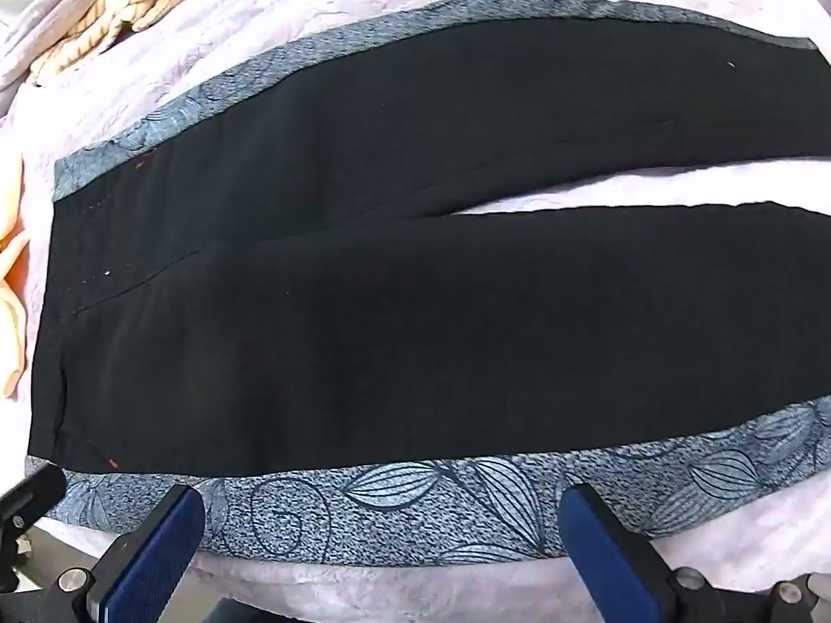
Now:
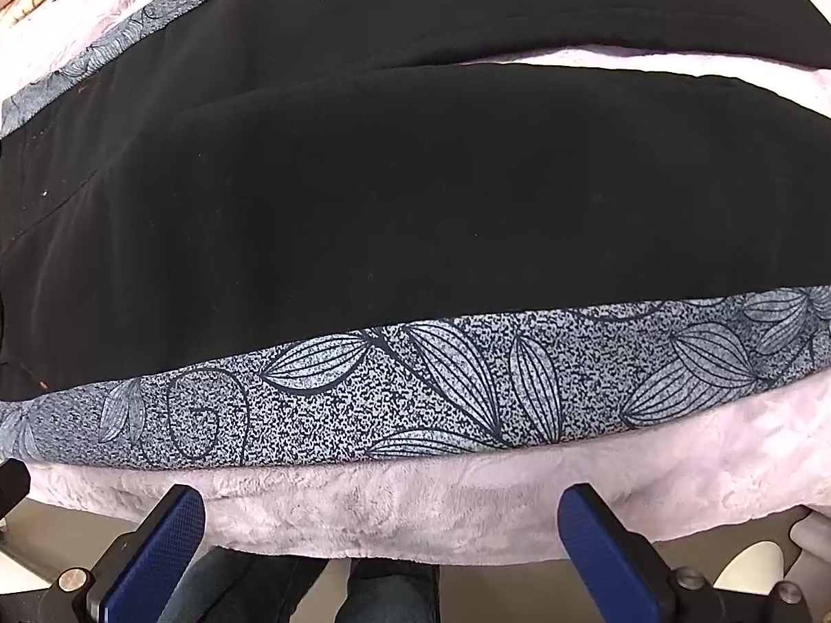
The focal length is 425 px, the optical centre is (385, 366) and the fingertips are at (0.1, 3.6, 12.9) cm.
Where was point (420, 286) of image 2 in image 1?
[479, 420]
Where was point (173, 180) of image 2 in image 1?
[256, 306]
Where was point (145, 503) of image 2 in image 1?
[222, 582]
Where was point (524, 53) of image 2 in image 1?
[578, 182]
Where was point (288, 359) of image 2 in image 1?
[368, 480]
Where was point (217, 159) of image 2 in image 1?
[301, 294]
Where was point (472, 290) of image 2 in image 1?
[523, 426]
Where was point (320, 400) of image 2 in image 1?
[396, 516]
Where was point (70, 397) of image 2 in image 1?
[146, 483]
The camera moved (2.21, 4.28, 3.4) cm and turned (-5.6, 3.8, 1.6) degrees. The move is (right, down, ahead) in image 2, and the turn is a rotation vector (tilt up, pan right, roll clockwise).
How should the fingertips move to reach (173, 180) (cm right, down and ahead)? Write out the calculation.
Same point in image 1: (256, 306)
Lens distortion: too large to triangulate
Estimated depth ≈ 18.8 cm
Right of the camera ≈ -11.2 cm
Down from the camera ≈ -9.8 cm
Offset = (right, down, depth) − fingertips = (-11.2, -9.8, 18.8) − (0.1, 3.6, 12.9) = (-11.3, -13.4, 5.9) cm
Between the fingers? no
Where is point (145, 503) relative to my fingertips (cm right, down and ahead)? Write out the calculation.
Same point in image 1: (222, 582)
Lens distortion: too large to triangulate
Estimated depth ≈ 22.2 cm
Right of the camera ≈ -14.8 cm
Down from the camera ≈ 8.4 cm
Offset = (right, down, depth) − fingertips = (-14.8, 8.4, 22.2) − (0.1, 3.6, 12.9) = (-14.9, 4.8, 9.3) cm
Between the fingers? no
